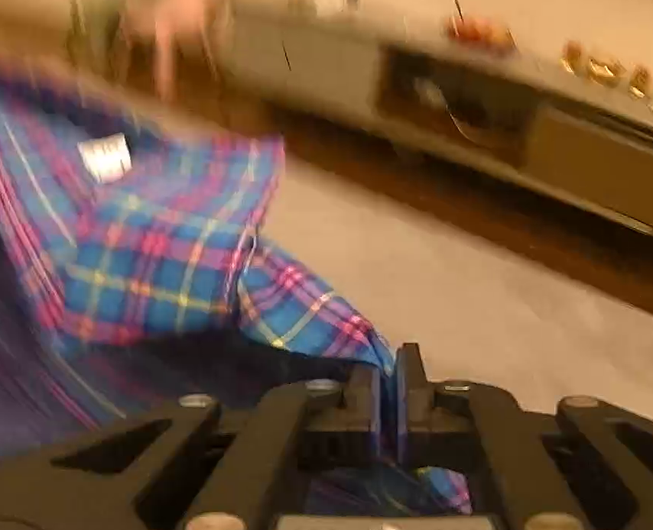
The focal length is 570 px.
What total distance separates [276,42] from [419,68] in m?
0.524

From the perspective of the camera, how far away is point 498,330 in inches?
24.83

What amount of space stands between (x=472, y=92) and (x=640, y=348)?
1.314 m

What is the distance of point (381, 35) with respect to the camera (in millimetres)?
1755

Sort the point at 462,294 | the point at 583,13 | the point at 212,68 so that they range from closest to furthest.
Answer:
the point at 462,294
the point at 583,13
the point at 212,68

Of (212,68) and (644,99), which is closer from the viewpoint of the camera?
(644,99)

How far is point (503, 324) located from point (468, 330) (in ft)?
0.158

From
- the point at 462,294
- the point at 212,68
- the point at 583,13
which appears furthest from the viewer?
the point at 212,68

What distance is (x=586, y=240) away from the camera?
5.933 ft

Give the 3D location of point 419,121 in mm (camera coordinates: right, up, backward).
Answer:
(303, 474, -1831)

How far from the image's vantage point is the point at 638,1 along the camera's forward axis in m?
1.510

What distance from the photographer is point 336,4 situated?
2041 millimetres

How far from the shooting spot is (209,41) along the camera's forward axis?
93.89 inches

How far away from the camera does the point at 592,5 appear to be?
1.599 meters

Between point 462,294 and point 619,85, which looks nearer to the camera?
point 462,294

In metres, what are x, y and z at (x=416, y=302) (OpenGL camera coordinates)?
(0.105, -0.044, -0.662)

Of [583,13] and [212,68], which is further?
[212,68]

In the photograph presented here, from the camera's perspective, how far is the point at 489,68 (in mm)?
1674

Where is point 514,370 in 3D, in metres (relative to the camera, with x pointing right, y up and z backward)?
(0.199, -0.115, -0.580)

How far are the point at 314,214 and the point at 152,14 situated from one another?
218.3 centimetres

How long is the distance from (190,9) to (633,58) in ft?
6.103

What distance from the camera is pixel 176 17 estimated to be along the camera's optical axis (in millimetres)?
2428

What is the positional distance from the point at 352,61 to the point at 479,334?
1389 mm
